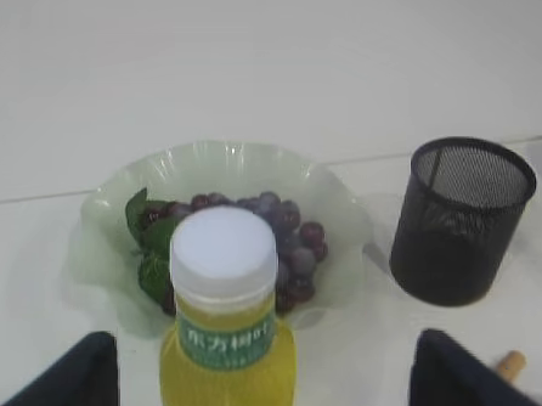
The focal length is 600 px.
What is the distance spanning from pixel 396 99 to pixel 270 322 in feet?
1.602

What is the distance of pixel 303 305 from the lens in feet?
1.384

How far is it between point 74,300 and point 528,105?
519 millimetres

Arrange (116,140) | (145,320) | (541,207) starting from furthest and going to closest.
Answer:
(116,140) > (541,207) > (145,320)

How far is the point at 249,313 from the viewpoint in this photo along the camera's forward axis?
0.223m

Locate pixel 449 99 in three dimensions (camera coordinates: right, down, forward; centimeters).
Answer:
(19.9, -11.6, 68.1)

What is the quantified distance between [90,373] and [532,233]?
1.608 ft

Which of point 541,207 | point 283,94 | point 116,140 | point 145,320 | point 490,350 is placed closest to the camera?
point 145,320

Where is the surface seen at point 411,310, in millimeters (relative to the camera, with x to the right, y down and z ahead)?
(105, 81, 453)

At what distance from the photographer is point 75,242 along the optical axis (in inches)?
16.65

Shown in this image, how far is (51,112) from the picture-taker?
641 mm

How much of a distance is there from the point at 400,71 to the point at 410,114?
0.312 feet

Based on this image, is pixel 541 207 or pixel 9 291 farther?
pixel 541 207

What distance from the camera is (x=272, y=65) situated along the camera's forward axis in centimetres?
73.0

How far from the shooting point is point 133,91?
0.676 m

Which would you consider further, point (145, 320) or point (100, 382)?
point (145, 320)

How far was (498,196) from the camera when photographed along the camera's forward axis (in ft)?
1.468

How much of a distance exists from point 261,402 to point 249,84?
1.635 feet

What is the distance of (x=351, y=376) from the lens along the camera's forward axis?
40.8cm

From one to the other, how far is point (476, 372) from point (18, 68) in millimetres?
717

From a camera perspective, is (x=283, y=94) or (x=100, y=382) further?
(x=283, y=94)

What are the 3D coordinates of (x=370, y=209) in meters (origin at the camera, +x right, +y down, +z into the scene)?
(0.088, 0.006, 0.536)

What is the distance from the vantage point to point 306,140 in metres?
0.614
